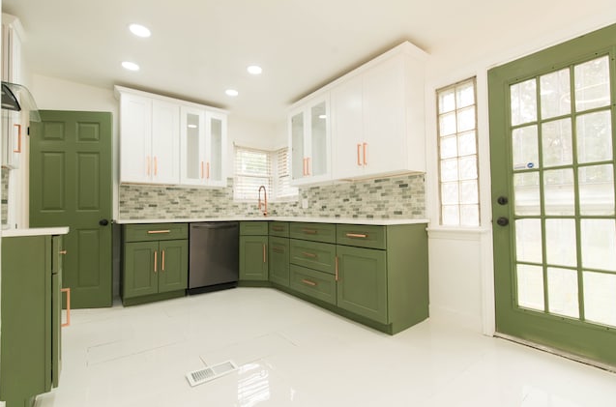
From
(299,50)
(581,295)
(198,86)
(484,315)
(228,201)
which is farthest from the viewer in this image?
(228,201)

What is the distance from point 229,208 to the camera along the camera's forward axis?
4.53 metres

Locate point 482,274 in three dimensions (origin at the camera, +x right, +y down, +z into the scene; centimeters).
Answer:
(141, 57, 239)

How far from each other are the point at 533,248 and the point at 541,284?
0.83 ft

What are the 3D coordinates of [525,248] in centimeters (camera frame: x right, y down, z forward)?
(162, 34, 220)

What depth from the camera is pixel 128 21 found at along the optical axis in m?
2.36

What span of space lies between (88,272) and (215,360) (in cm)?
207

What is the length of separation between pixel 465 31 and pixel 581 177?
4.77 ft

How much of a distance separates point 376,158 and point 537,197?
4.17 ft

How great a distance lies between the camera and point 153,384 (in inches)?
66.9

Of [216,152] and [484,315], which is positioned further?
[216,152]

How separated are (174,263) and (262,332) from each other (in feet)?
5.01

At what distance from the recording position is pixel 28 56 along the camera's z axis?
2885 millimetres

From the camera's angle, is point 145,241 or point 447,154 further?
point 145,241

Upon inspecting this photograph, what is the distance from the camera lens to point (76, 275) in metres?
3.08

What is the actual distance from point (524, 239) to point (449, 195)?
675 mm

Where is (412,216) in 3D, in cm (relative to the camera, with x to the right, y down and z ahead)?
(102, 12, 288)

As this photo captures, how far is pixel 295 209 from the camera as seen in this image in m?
4.55

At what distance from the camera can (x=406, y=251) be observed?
253 centimetres

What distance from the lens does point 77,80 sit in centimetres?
339

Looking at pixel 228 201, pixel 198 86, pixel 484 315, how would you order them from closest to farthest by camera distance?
pixel 484 315 → pixel 198 86 → pixel 228 201

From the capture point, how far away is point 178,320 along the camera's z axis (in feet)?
8.89

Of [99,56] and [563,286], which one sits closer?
[563,286]
